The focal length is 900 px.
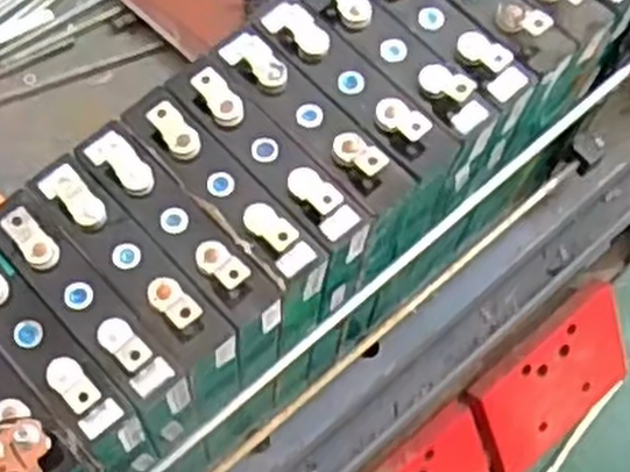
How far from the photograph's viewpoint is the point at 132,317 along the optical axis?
43.7 centimetres

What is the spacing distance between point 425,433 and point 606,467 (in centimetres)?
36.3

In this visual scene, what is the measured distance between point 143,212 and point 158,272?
3.5 centimetres

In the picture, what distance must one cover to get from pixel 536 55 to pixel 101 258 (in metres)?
0.26

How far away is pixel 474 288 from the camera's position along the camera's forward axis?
701 mm

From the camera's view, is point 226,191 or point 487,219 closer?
point 226,191

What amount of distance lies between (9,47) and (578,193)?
53.2 cm

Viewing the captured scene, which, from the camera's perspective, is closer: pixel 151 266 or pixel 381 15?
pixel 151 266

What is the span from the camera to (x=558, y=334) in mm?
1331

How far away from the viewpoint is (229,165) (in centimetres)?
47.8

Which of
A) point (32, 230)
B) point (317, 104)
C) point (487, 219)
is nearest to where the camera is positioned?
point (32, 230)

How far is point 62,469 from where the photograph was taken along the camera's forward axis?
1.350 ft

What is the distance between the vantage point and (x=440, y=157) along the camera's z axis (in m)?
0.50

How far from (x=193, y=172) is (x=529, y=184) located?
321 mm

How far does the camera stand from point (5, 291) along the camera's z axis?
1.432 ft

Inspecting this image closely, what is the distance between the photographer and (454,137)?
1.624 ft

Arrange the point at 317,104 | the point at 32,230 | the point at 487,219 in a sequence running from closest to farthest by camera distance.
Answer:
1. the point at 32,230
2. the point at 317,104
3. the point at 487,219

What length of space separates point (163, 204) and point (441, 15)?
188 mm

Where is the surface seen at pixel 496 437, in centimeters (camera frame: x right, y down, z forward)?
(26.4, 29.6, 131.6)

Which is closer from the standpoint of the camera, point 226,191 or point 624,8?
point 226,191

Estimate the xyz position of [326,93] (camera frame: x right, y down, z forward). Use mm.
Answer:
(5, -74, 500)

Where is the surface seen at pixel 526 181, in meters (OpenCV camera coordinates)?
(0.156, -0.038, 0.703)

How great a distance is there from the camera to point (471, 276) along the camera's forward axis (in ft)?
2.28
